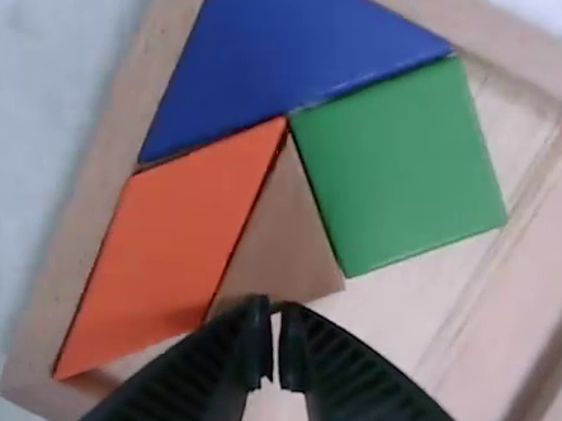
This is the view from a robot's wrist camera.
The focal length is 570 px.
**Estimate depth: the surface at (250,231).**
4.8 inches

**From where this photo was taken, how far away is the surface at (549,32)?**
4.7 inches

**Camera-to-surface at (188,52) range?**
4.7 inches

**How far does the surface at (70,162) lie from the point of view of this shot?**
5.0 inches

**i need the depth for the surface at (196,348)**
4.3 inches

**How far into the scene is the surface at (478,31), counting from the camera?**
4.7 inches

**how far away is the surface at (250,231) from the surface at (549,32)**
3.0 inches

**Please compute the straight-line distance between the surface at (478,31) and the surface at (196,348).**
3.4 inches

